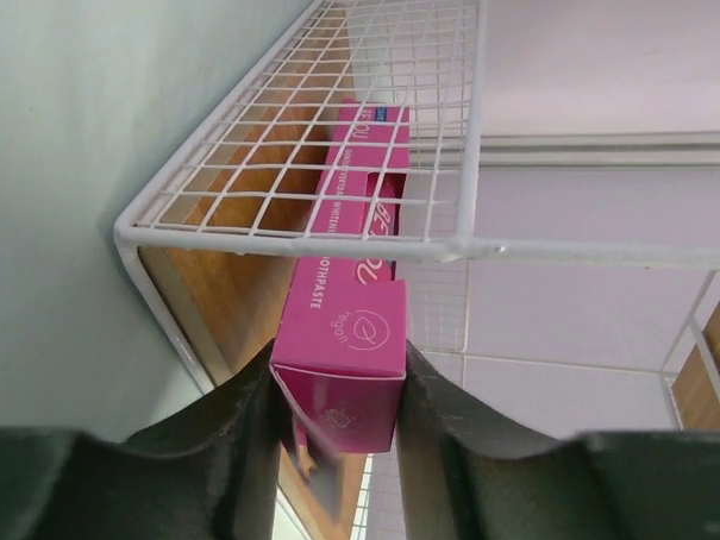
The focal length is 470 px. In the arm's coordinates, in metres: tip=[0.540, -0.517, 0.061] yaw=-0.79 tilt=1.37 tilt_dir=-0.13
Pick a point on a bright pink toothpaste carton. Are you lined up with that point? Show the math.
Bright pink toothpaste carton: at (352, 312)
Spot straight below the gripper: (253, 337)
Error right in the image ~ -0.023 m, ignoring height (the point only appears right of the landing spot because of the viewpoint)
Error up in the image ~ 0.018 m
Image right, in the arm's axes = (cos(yaw), sin(yaw)) = (cos(-0.79), sin(-0.79)) = (0.704, -0.710)
Image up, in the arm's axes = (-sin(yaw), cos(yaw)) = (0.710, 0.704)
Move = error right * image right + error up * image up = -0.023 * (0.704, -0.710) + 0.018 * (0.710, 0.704) = (-0.003, 0.029) m
New position = tip + move = (0.540, -0.517) + (-0.003, 0.029) = (0.537, -0.488) m
Length of the move = sqrt((-0.003)**2 + 0.029**2) = 0.029 m
Lined up (within 0.02 m)? 0.029 >= 0.02, so no
